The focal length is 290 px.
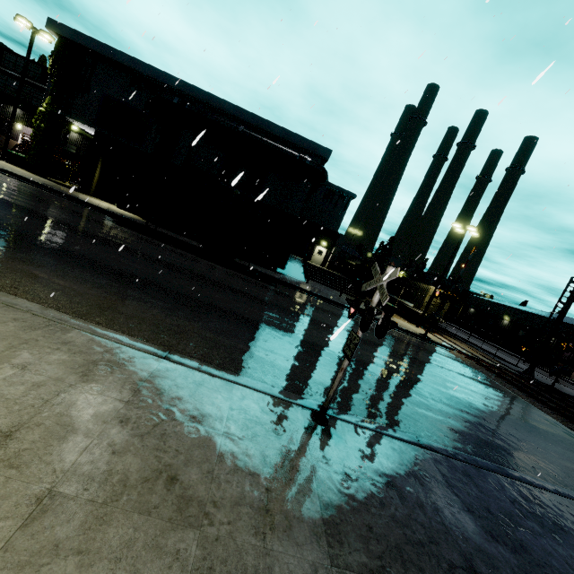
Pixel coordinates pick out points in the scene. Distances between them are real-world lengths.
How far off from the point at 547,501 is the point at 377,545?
4.72 m

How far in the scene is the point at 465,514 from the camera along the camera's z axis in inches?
160

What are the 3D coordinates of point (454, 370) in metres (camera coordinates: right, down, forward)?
(8.93, 4.48, 15.33)

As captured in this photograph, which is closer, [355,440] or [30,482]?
[30,482]

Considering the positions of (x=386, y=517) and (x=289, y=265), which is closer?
(x=386, y=517)

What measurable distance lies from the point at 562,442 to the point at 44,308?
1614cm

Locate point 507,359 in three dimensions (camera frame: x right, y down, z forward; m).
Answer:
(25.53, 8.37, 33.28)

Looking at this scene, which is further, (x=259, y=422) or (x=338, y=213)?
(x=338, y=213)

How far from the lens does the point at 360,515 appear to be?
3.32 metres

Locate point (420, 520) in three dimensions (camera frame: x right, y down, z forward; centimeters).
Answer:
(168, 294, 361)

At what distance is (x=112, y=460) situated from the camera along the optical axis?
2.76m

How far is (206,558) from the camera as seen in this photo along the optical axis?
2.30 m

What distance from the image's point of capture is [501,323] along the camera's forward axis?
56.5 meters

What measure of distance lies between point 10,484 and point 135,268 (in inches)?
341

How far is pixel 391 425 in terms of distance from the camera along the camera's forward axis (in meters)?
6.38

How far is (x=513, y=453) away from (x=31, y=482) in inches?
398

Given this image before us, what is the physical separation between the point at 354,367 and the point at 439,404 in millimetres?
2829

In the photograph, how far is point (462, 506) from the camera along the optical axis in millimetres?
4219

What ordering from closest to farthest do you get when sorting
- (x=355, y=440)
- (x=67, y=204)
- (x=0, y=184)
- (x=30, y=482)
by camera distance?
(x=30, y=482), (x=355, y=440), (x=0, y=184), (x=67, y=204)

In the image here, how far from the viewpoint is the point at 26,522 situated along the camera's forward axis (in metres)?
2.06

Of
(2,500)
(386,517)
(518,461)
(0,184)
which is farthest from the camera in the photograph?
(0,184)

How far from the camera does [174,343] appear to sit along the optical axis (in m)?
6.00

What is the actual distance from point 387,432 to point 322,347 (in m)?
4.62
